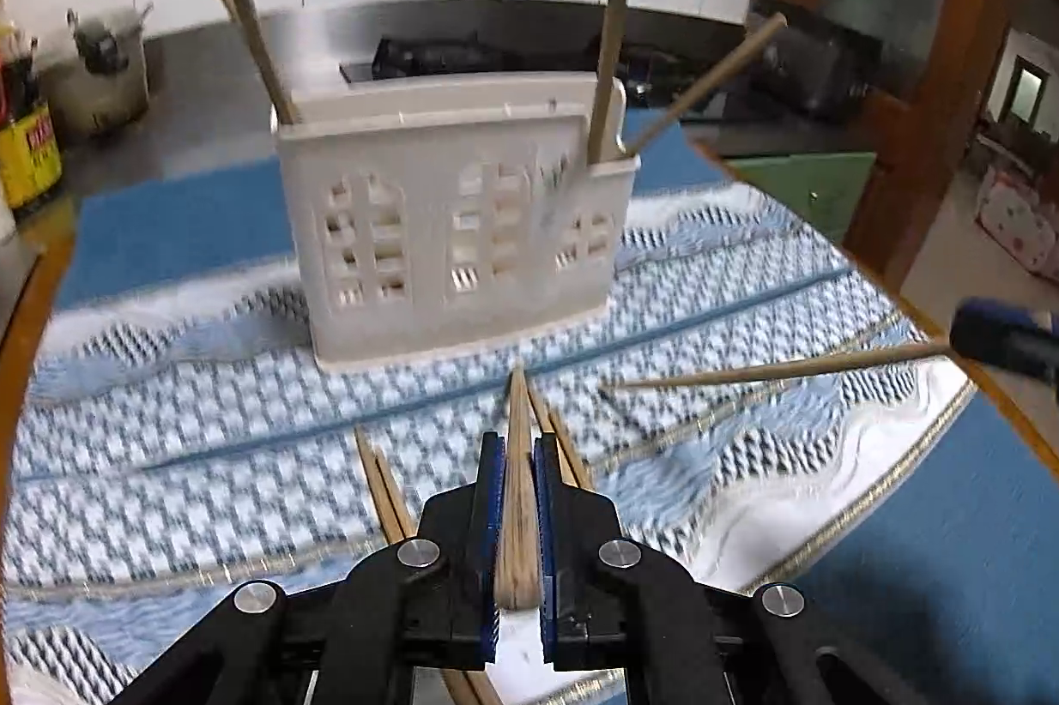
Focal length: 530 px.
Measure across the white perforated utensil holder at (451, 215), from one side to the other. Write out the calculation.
Real size ≈ 15.5 cm
Edge pixels: (444, 77), (491, 341)
Size in the image = √((491 − 444)² + (341 − 77)²) = 268 px
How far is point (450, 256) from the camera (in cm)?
26.7
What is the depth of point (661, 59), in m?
0.918
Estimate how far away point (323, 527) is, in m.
0.217
